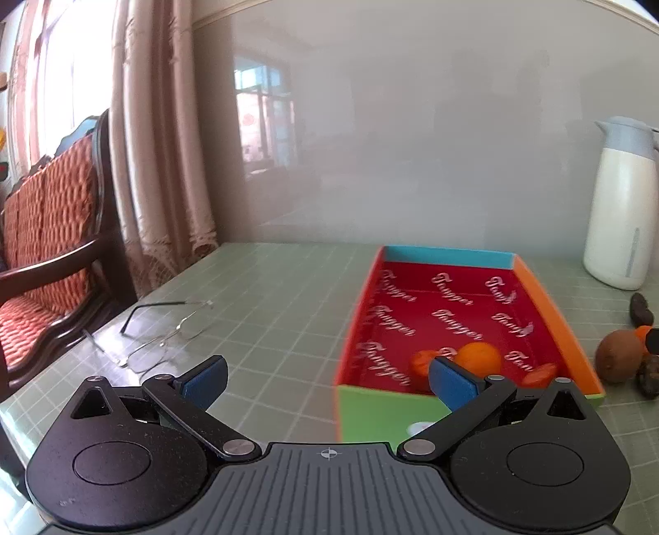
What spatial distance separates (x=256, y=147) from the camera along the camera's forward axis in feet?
1.867

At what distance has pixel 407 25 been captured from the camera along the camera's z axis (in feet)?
1.250

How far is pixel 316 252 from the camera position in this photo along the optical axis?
523mm

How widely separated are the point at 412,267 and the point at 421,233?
7.82 inches

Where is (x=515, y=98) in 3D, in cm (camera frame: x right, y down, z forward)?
(31.1, -31.4, 37.9)

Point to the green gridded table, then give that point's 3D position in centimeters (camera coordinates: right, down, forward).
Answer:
(280,296), at (-6.2, 1.5, 38.4)

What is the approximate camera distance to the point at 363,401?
0.157 meters

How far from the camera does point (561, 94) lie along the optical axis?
0.339 metres

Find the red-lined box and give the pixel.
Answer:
(573,344)

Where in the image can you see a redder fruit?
(422, 362)

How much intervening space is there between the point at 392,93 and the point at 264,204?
1.105 ft

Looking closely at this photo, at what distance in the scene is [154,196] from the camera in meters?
0.533

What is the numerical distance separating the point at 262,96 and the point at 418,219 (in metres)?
0.388

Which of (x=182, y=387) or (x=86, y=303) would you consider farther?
(x=86, y=303)

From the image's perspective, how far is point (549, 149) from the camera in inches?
15.44

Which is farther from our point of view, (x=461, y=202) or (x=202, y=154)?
(x=202, y=154)

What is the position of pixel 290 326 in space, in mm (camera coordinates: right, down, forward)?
(-42, 44, 324)

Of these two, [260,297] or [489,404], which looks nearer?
[489,404]

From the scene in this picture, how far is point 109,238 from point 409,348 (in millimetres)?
682

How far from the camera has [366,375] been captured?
0.810ft
